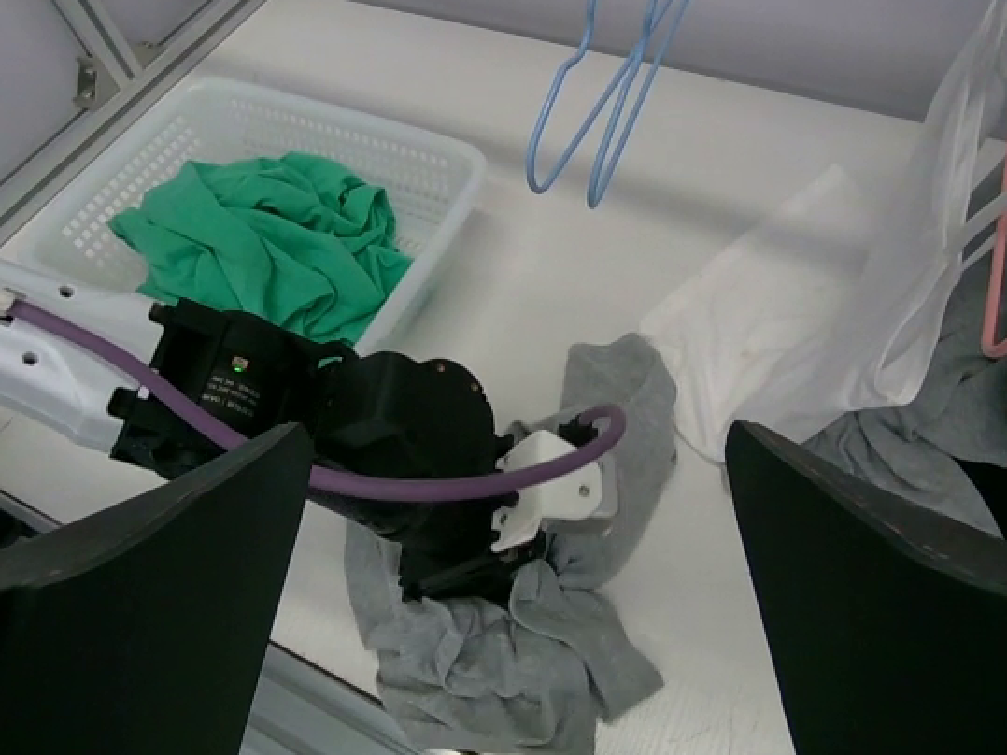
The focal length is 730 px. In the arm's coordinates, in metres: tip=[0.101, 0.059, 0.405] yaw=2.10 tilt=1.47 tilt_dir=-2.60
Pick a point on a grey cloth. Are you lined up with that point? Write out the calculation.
Grey cloth: pixel (479, 677)
Spot straight below the gripper: (566, 701)
Error right in the image ≈ -0.055 m
Error up in the image ≈ 0.013 m
Image right, in the arm's axes = (cos(yaw), sin(yaw)) = (cos(2.10), sin(2.10)) = (-0.505, 0.863)
Image up, in the arm's axes = (-sin(yaw), cos(yaw)) = (-0.863, -0.505)
Move = error right × image right + error up × image up = -0.055 × (-0.505, 0.863) + 0.013 × (-0.863, -0.505) = (0.017, -0.054) m
Target = tip + move = (0.101, 0.059) + (0.017, -0.054) = (0.118, 0.005) m
Length of the move = √(0.017² + (-0.054)²) = 0.057 m
Lined up (within 0.02 m)? 0.057 ≥ 0.02, so no
